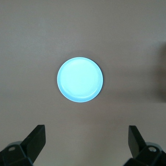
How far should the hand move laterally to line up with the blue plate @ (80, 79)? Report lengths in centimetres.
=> 5.4 cm to the left.
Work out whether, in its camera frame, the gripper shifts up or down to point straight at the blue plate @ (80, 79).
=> Up.
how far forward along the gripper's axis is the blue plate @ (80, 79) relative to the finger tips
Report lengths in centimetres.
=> 43.0 cm.
